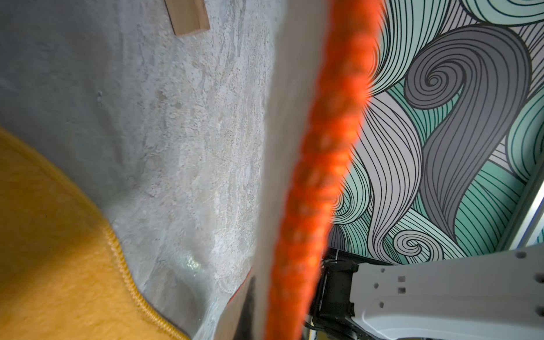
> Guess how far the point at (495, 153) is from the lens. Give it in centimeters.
39.6 centimeters or so.
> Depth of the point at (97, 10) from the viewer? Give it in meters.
Estimated at 0.102 meters.
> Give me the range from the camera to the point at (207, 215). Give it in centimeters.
It's 18.2 centimeters away.
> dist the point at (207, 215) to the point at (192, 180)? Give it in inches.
Somewhere around 1.5 inches.
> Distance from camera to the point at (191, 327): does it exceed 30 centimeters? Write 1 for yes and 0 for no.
0
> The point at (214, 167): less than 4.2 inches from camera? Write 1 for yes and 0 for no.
0
